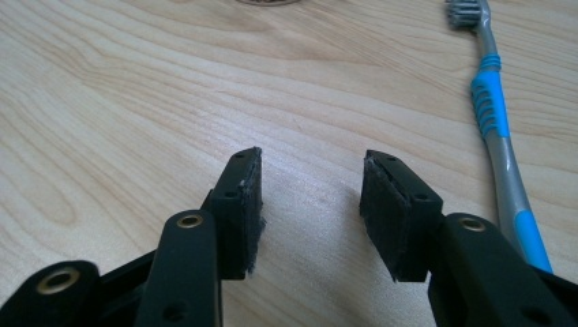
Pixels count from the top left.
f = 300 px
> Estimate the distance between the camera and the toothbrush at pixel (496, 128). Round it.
12 centimetres
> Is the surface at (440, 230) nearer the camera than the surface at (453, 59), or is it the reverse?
the surface at (440, 230)
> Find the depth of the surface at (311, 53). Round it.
15 centimetres
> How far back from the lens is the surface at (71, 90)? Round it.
14 centimetres
